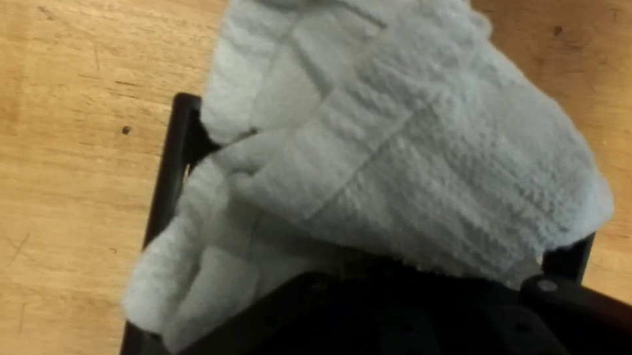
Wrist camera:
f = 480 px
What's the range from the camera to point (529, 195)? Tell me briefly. From the lens, point (529, 195) is about 0.107 m away.
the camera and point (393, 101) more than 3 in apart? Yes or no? yes
